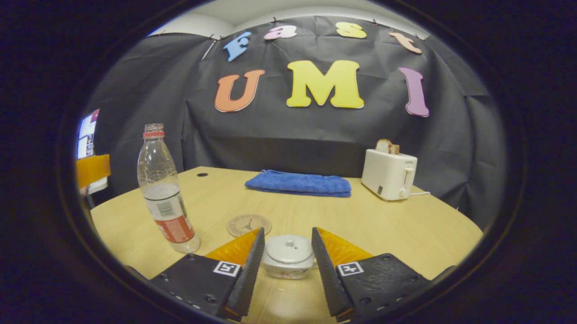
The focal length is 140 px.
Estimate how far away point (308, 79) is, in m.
0.601
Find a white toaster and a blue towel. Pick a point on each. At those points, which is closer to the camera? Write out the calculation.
White toaster: at (389, 169), depth ≈ 37.2 cm
Blue towel: at (273, 181), depth ≈ 50.3 cm
Depths: 37.2 < 50.3
Closer to the camera: white toaster
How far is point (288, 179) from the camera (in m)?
0.533
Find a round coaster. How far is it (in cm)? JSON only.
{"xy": [245, 223], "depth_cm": 26.8}
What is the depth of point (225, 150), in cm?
74.9
